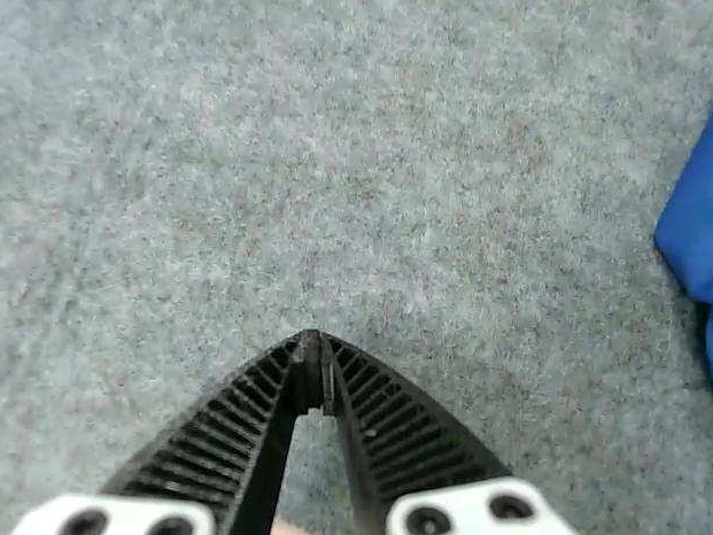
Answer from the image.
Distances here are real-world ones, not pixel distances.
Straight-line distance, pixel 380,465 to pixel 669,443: 12.0 centimetres.
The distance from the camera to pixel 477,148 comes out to 18.4 centimetres.
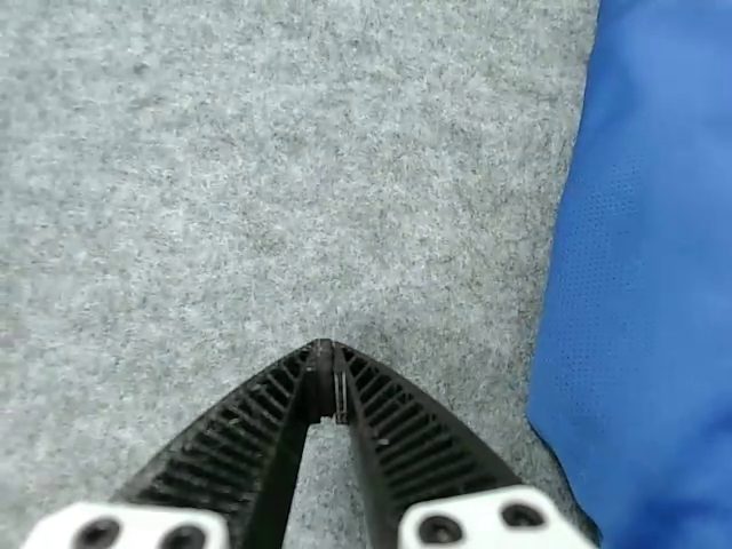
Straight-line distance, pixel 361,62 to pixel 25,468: 15.5 centimetres.
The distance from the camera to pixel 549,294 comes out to 12.9 centimetres.
